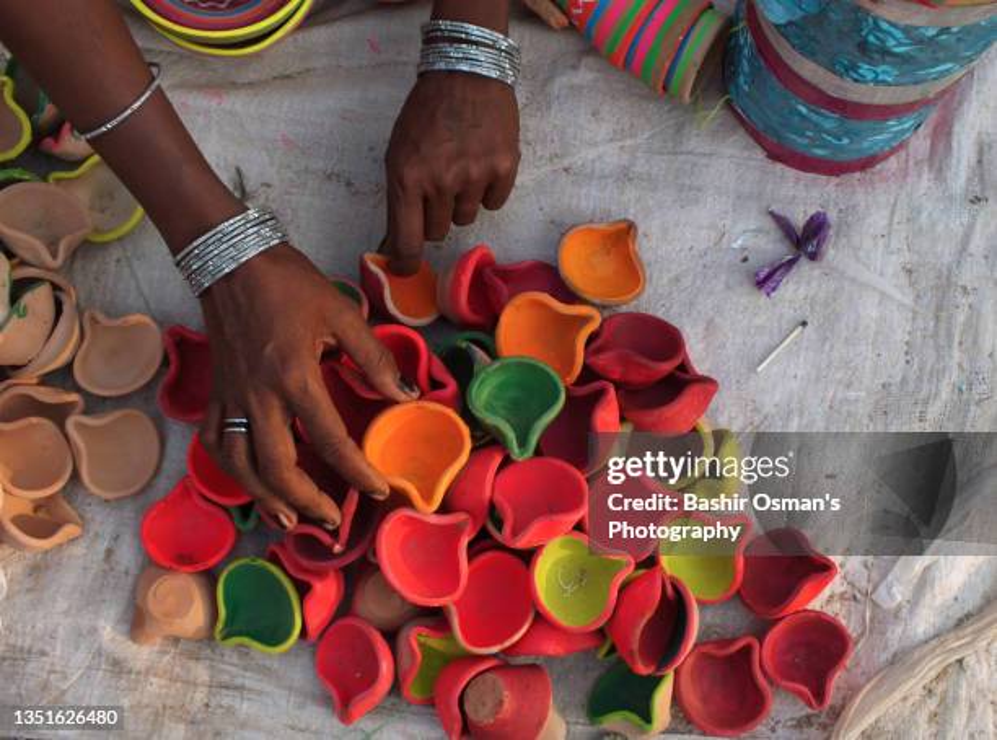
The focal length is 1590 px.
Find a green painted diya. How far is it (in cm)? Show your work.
Location: (515, 401)
Edge pixels: (505, 357), (528, 457)
Apparent size = √((528 − 505)² + (457 − 357)²) = 103 px
Real size ≈ 6.5 cm
Depth = focal length × real size / apparent size = 1590 × 6.5 / 103 = 100.3 cm
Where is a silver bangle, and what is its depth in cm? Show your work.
Location: (127, 110)
Edge pixels: (85, 140), (158, 77)
Apparent size = √((158 − 85)² + (140 − 77)²) = 96 px
Real size ≈ 5.8 cm
Depth = focal length × real size / apparent size = 1590 × 5.8 / 96 = 96.1 cm
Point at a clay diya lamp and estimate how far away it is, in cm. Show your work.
Location: (354, 667)
Edge pixels: (349, 616), (359, 717)
Apparent size = √((359 − 349)² + (717 − 616)²) = 101 px
Real size ≈ 6.4 cm
Depth = focal length × real size / apparent size = 1590 × 6.4 / 101 = 100.8 cm
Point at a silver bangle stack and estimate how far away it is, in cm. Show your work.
Location: (228, 248)
Edge pixels: (183, 274), (276, 219)
Apparent size = √((276 − 183)² + (274 − 219)²) = 108 px
Real size ≈ 6.4 cm
Depth = focal length × real size / apparent size = 1590 × 6.4 / 108 = 94.2 cm
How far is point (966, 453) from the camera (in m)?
1.065
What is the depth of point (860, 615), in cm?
103.2
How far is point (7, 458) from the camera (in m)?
1.047
